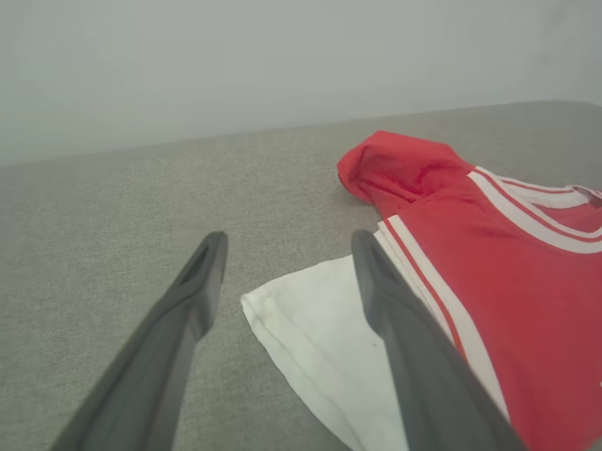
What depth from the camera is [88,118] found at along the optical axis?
1.593 feet

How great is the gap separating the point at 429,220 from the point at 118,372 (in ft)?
0.71

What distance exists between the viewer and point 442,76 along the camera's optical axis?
603 mm

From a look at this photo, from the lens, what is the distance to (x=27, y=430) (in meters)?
0.16

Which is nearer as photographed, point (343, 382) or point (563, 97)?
point (343, 382)

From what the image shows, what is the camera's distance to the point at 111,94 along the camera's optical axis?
472 mm

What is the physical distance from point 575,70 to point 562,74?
3.9 cm

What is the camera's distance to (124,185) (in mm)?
310

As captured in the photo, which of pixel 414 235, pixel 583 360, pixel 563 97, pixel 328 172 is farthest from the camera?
pixel 563 97

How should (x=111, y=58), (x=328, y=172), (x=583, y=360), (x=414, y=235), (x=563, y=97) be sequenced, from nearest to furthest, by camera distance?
(x=583, y=360), (x=414, y=235), (x=328, y=172), (x=111, y=58), (x=563, y=97)

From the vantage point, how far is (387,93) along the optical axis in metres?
0.60

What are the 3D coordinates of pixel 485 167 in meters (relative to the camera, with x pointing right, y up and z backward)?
(0.198, 0.062, -0.332)

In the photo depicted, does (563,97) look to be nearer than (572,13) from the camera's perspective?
No

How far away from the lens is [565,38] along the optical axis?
24.25 inches

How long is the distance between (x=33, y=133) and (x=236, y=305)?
504 mm

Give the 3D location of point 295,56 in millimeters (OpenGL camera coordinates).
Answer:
(-10, 278, -506)

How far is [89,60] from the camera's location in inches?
17.07

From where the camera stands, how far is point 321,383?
7.05 inches

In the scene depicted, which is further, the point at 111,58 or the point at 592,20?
the point at 592,20

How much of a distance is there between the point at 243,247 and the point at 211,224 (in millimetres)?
38

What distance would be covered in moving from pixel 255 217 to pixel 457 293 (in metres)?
0.16

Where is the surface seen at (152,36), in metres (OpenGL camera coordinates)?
(-0.213, 0.271, -0.436)

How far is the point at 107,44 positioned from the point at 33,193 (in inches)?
10.10
